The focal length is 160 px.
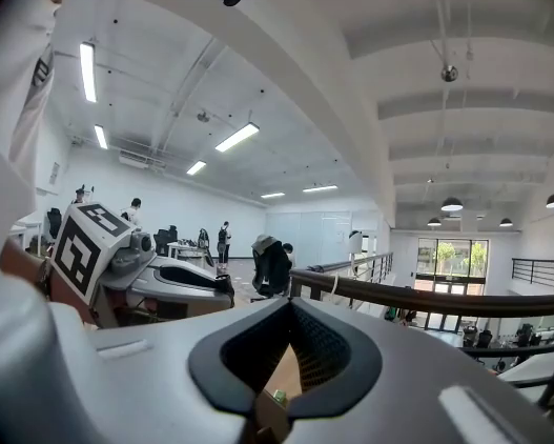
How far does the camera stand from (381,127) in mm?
2534

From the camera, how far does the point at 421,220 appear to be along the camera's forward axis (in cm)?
434.4

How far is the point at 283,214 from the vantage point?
6030mm

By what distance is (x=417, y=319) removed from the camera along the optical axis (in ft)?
14.059

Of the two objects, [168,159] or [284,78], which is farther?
[168,159]

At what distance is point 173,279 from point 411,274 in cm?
689.1

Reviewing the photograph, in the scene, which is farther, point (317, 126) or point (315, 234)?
point (315, 234)

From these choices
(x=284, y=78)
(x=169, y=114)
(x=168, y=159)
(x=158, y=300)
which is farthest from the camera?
(x=168, y=159)

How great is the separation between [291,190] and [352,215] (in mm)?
2418

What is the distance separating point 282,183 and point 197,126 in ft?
11.870

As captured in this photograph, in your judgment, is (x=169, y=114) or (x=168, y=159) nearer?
(x=169, y=114)

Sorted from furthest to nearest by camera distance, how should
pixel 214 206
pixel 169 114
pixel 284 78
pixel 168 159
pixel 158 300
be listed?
pixel 214 206 → pixel 168 159 → pixel 169 114 → pixel 284 78 → pixel 158 300

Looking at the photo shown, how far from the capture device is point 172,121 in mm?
2854

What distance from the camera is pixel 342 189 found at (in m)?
5.066

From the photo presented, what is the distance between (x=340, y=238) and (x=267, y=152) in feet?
11.292

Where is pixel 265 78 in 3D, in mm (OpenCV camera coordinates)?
(-238, -2229, 2001)

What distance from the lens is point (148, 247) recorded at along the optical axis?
0.552ft

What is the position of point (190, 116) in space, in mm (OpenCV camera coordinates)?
(-1914, -2272, 2925)

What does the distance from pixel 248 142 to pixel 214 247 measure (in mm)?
4108

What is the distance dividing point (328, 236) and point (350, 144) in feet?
13.253

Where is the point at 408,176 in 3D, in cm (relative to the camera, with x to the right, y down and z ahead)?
(388.2, -141.0, 372.5)

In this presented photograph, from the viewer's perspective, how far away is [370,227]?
4.563m

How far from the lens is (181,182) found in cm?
533.0
